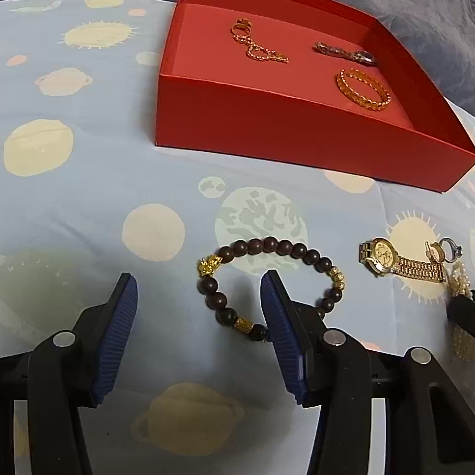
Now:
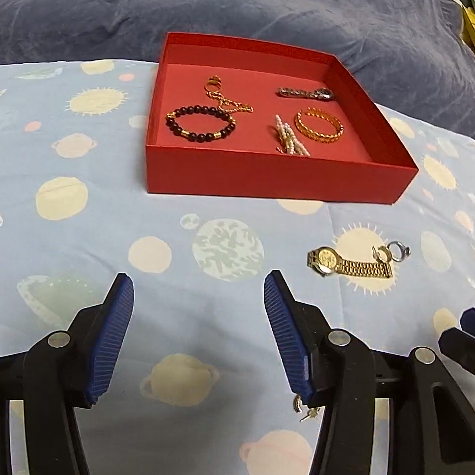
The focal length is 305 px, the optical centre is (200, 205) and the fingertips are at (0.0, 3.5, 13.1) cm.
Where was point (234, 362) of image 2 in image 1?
[263, 393]
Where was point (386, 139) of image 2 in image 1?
[440, 115]
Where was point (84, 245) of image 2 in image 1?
[60, 214]
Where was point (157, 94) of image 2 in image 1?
[173, 30]
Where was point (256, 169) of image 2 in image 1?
[301, 124]
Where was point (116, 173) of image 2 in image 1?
[114, 117]
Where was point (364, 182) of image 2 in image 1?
[421, 161]
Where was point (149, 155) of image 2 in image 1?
[163, 91]
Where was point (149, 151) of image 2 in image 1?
[163, 86]
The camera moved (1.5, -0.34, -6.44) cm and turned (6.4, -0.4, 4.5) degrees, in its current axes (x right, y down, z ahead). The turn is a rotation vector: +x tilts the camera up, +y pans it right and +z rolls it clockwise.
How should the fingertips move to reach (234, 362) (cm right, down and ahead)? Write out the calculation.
Same point in image 1: (263, 393)
Lens distortion: too large to triangulate
Estimated depth ≈ 16.6 cm
Right of the camera ≈ 2.0 cm
Down from the camera ≈ 9.5 cm
Offset = (right, down, depth) - fingertips = (2.0, 9.5, 16.6) - (0.0, 3.5, 13.1) = (2.0, 6.0, 3.5) cm
Would the fingertips close on that exact spot? no
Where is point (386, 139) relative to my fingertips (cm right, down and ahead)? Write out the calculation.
Same point in image 1: (440, 115)
Lens distortion: too large to triangulate
Estimated depth ≈ 27.2 cm
Right of the camera ≈ 19.6 cm
Down from the camera ≈ -6.9 cm
Offset = (right, down, depth) - fingertips = (19.6, -6.9, 27.2) - (0.0, 3.5, 13.1) = (19.6, -10.4, 14.1) cm
Would the fingertips close on that exact spot? no
